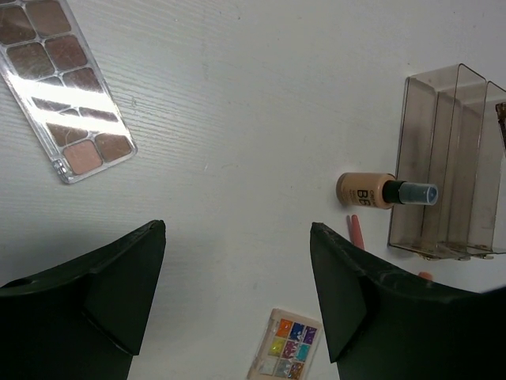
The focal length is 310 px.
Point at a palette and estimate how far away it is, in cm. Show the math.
Position in the image: (50, 69)
Edges: (18, 101), (96, 64)
Size in the image = √((96 - 18)² + (101 - 64)²) = 86 px
Physical size ≈ 5.3 cm
Distance from the camera = focal length × physical size / size in the image = 310 × 5.3 / 86 = 19.1 cm
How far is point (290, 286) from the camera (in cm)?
31.7
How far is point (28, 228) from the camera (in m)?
0.20
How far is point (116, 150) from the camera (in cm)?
22.0
